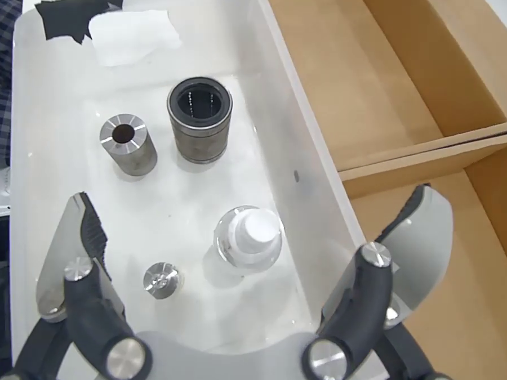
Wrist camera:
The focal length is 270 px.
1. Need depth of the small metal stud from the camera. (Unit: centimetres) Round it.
19 cm
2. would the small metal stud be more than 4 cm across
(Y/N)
N
